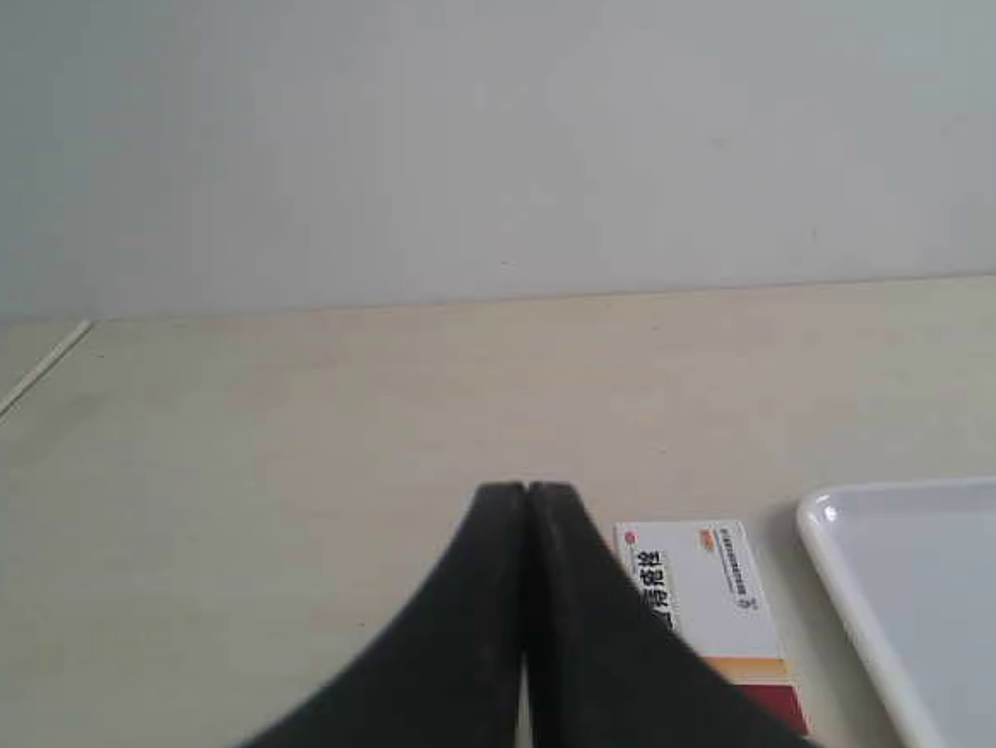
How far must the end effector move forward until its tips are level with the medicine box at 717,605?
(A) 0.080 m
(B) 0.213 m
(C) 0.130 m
(B)
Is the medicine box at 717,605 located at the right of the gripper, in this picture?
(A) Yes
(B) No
(A)
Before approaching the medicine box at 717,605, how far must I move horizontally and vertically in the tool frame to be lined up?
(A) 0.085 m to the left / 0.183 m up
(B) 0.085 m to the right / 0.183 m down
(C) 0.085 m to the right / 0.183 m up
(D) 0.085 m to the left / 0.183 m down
(B)
